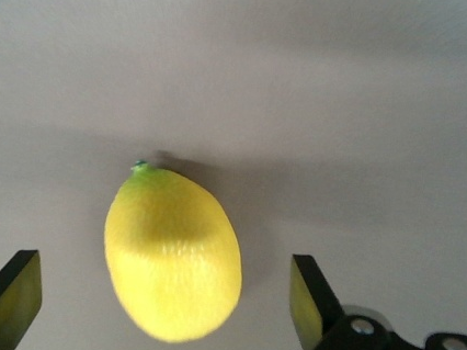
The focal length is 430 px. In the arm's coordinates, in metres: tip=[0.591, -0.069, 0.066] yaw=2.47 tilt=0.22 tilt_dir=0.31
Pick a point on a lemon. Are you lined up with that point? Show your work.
Lemon: at (173, 253)
Where the gripper would land: (172, 255)
Gap right in the image ≈ 0.000 m
Gap up in the image ≈ 0.000 m
Image right, in the arm's axes = (cos(yaw), sin(yaw)) = (cos(2.47), sin(2.47)) = (-0.783, 0.622)
Image up, in the arm's axes = (-sin(yaw), cos(yaw)) = (-0.622, -0.783)
Move = gap right × image right + gap up × image up = 0.000 × (-0.783, 0.622) + 0.000 × (-0.622, -0.783) = (0.000, 0.000) m
Target = tip + move = (0.591, -0.069) + (0.000, 0.000) = (0.591, -0.069) m
Length of the move = √(0.000² + 0.000²) = 0.000 m
Lined up (within 0.02 m)? 0.000 < 0.02, so yes
